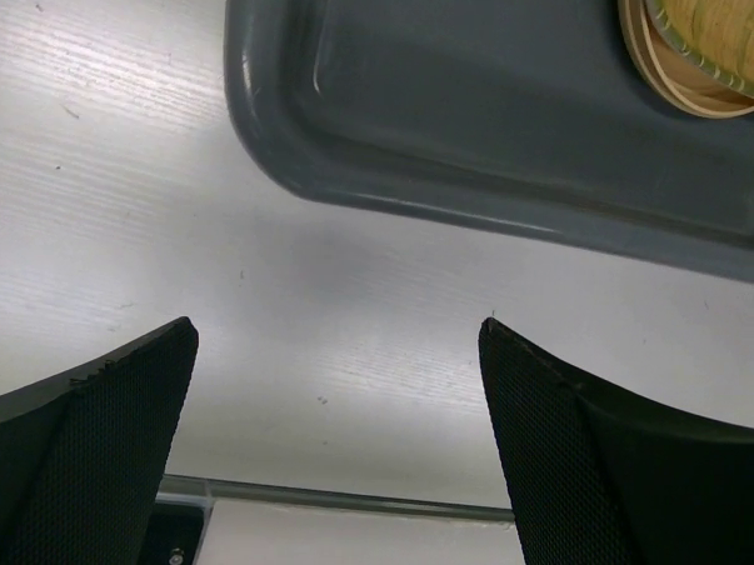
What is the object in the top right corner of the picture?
A round woven basket.
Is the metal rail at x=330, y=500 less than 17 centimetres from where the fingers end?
no
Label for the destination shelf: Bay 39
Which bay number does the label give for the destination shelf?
The label gives bay number 39 for the destination shelf.
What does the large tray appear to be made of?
The large tray appears to be made of smooth plastic.
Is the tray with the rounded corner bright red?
No, it is dark grey.
